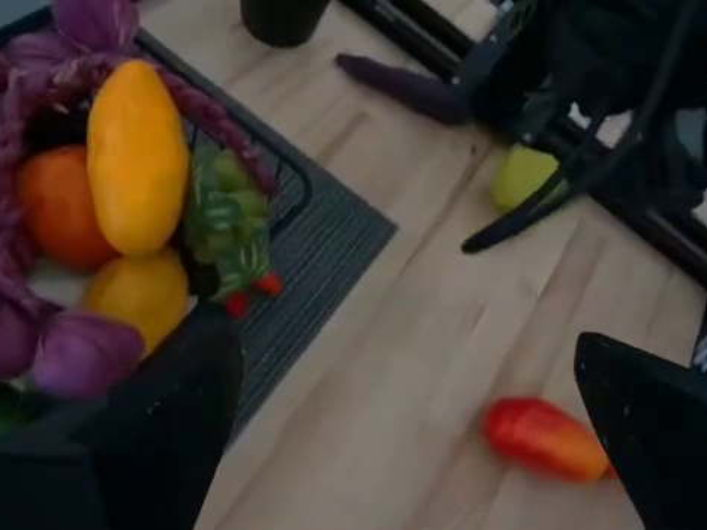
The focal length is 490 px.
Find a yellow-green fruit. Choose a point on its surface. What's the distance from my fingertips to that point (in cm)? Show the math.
Where the fingertips would meet: pixel (418, 358), depth ≈ 11.0 cm
Yellow-green fruit: pixel (528, 166), depth ≈ 50.8 cm
Ahead = object depth − fingertip depth = 50.8 − 11.0 = 39.8 cm
Right of the fingertips ≈ 15.2 cm
Down from the fingertips ≈ -13.2 cm
Total distance = √(ahead² + right² + down²) = √(39.8² + 15.2² + (-13.2)²) = 44.6 cm
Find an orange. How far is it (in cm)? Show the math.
Location: (56, 196)
Edge pixels: (45, 152), (80, 269)
Apparent size = √((80 − 45)² + (269 − 152)²) = 122 px
True size ≈ 7.1 cm
Depth = focal length × true size ÷ apparent size = 490 × 7.1 ÷ 122 = 28.5 cm
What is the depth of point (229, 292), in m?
0.28
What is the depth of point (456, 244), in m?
0.51
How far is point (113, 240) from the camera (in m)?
0.26
